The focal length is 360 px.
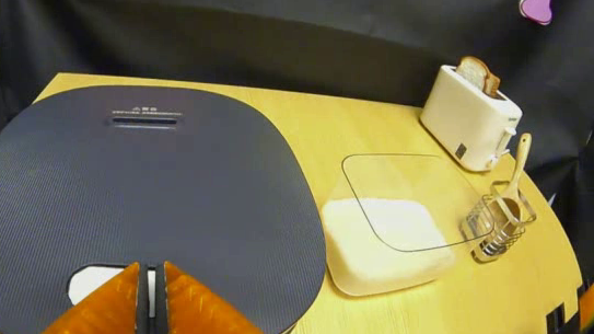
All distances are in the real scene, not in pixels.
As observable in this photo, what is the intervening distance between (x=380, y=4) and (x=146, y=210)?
656 mm

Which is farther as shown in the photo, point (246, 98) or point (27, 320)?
point (246, 98)

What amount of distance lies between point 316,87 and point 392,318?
0.579 meters

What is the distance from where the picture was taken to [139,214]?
180mm

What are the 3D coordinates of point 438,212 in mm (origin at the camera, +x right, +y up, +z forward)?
(236, -85, 527)

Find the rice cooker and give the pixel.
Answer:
(134, 193)

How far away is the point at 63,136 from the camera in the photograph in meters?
0.198

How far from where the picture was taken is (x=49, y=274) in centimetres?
13.4

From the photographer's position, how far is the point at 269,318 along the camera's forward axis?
16.2cm

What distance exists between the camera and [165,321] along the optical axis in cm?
10.4

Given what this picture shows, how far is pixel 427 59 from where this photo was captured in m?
0.725

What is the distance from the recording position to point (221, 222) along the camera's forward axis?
7.69 inches

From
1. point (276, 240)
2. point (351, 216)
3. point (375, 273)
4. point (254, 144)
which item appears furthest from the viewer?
point (351, 216)

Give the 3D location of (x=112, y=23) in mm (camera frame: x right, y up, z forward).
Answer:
(-359, 337, 578)

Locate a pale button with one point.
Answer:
(95, 280)

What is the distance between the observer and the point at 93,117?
0.221m

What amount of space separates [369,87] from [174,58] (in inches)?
17.75

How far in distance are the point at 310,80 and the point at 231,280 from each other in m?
0.657

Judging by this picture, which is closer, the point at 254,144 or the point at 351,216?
the point at 254,144
